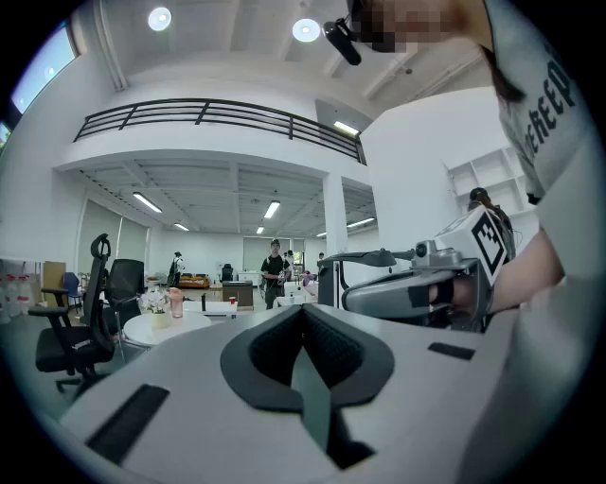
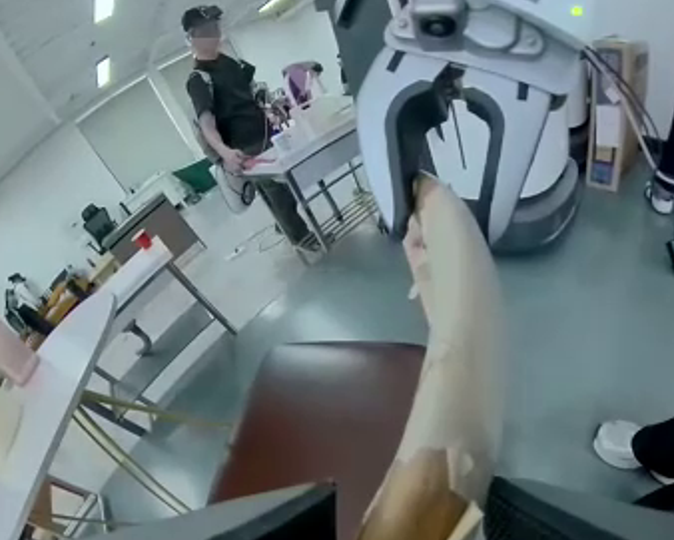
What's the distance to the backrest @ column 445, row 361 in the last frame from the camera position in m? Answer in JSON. {"answer_m": 0.09}
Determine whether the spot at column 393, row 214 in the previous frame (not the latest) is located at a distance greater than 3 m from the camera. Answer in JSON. {"answer": false}
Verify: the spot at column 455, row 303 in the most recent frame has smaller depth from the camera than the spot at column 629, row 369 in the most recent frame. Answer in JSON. {"answer": true}
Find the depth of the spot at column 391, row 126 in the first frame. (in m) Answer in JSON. {"answer_m": 1.92}
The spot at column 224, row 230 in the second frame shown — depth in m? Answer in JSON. {"answer_m": 3.39}
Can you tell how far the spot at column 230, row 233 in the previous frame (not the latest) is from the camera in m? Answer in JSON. {"answer_m": 5.36}
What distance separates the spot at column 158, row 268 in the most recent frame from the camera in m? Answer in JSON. {"answer_m": 1.16}
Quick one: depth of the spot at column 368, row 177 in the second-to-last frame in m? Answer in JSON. {"answer_m": 2.52}
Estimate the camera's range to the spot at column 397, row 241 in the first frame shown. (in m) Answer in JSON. {"answer_m": 2.04}
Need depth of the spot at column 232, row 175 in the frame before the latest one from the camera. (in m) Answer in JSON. {"answer_m": 2.26}
